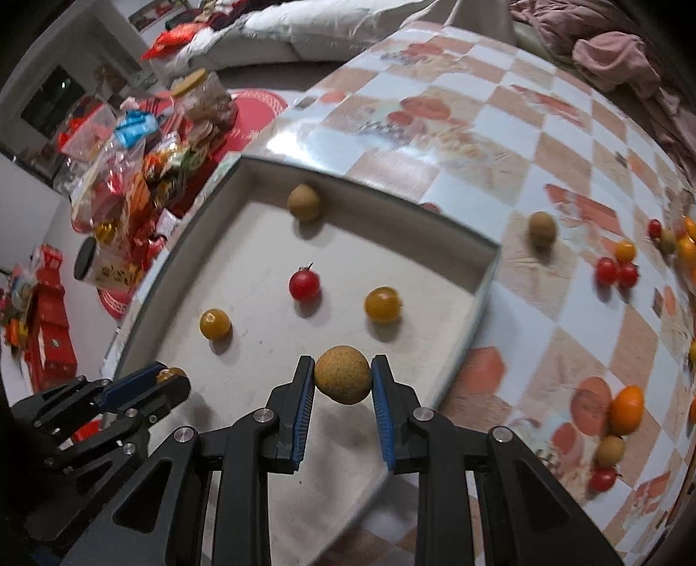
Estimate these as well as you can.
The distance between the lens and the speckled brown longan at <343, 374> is 11 cm.
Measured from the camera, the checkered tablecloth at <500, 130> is 19 cm away.
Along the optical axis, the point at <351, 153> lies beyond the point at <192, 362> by 3 cm.
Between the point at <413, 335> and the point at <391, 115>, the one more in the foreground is the point at <413, 335>.
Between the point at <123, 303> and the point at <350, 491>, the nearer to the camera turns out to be the point at <350, 491>.
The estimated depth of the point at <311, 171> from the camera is 17 cm.
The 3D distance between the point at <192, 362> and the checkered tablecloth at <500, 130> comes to 34 cm.
